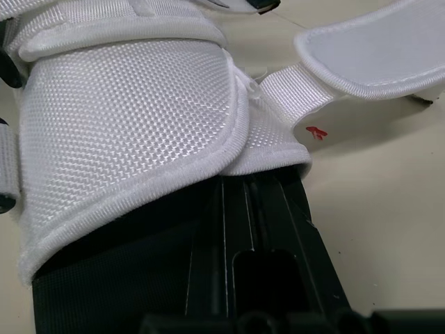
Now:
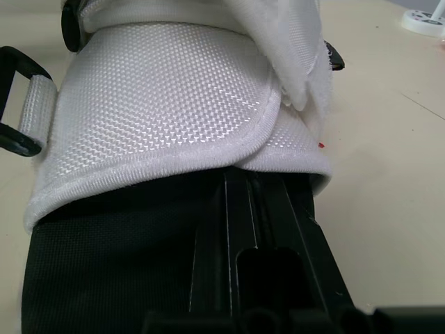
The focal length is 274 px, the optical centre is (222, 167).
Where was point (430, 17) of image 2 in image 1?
out of view
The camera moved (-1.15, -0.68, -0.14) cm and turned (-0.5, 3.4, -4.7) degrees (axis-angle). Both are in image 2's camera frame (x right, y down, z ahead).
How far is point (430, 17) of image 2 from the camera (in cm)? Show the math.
Match in image 1: out of view, so can't triangulate
Depth ≈ 41.5 cm
